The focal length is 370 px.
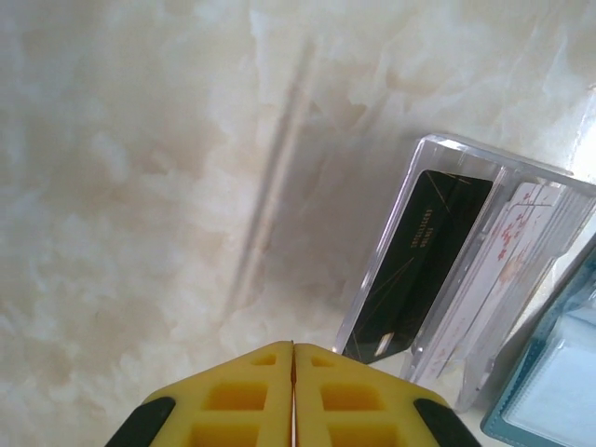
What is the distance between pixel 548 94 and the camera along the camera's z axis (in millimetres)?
150

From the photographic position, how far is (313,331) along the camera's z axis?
20.4cm

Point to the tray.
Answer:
(447, 150)

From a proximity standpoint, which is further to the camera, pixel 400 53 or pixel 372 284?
pixel 400 53

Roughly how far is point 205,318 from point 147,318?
37mm

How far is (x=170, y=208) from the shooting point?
0.629 ft

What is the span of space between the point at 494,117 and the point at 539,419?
0.152 meters

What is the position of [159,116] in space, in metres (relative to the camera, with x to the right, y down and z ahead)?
(-0.064, -0.053, 0.177)

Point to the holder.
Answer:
(559, 373)

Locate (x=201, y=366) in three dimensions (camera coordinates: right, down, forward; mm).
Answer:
(-55, 86, 224)

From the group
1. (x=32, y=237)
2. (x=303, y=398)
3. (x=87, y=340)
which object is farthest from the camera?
(x=87, y=340)

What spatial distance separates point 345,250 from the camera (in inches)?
7.31

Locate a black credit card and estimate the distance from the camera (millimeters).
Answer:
(419, 265), 137 millimeters

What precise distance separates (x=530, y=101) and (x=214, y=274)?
0.557 feet

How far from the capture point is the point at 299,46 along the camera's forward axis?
15.8cm

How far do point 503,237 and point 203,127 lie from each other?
0.447 ft

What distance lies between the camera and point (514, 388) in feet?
0.602

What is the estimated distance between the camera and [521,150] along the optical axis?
15.8 centimetres

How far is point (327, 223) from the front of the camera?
0.598ft

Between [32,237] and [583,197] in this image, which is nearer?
[583,197]
